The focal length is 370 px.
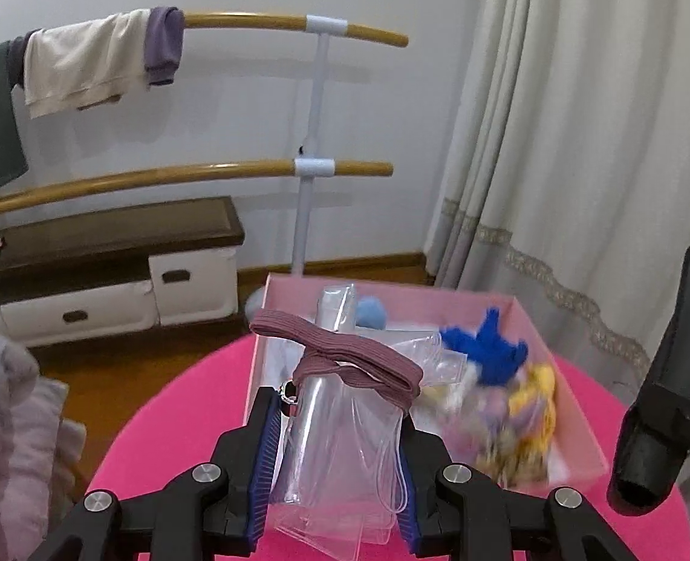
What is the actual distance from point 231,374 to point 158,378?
3.451ft

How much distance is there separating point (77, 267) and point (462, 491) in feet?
4.36

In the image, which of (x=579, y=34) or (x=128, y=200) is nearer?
(x=579, y=34)

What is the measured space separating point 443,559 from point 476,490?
21.2cm

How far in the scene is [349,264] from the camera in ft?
6.26

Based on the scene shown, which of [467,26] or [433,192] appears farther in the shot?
[433,192]

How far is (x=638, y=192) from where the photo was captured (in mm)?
862

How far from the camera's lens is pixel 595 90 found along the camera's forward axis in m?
0.91

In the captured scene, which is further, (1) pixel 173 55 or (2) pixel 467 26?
(2) pixel 467 26

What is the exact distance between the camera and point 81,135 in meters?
1.04

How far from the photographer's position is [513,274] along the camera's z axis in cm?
134.7

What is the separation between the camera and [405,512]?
7.1cm

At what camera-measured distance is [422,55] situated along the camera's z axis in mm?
1369

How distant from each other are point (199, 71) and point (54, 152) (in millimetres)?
614

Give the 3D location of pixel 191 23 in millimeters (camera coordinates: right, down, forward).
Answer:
(-404, -713, 797)

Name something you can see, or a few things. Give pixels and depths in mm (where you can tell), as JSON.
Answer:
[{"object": "pink box", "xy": [575, 428], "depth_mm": 273}, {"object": "pink round table", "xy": [182, 428], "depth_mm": 273}, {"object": "clear plastic pouch", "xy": [336, 452]}, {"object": "wooden two-rail rack", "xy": [265, 167], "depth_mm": 1080}, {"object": "mauve elastic band", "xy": [336, 352]}, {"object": "low dark bench", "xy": [97, 241], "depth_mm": 1031}]

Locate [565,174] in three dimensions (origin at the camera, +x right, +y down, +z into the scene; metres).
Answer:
(0.763, -0.372, 1.109)

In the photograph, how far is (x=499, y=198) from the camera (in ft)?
4.48
